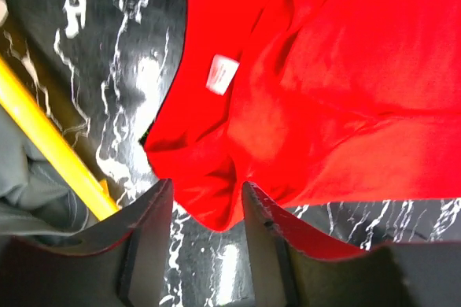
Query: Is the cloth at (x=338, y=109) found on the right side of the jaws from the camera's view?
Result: yes
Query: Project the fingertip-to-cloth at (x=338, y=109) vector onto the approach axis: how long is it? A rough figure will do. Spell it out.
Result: six inches
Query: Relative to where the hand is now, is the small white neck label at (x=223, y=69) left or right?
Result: right
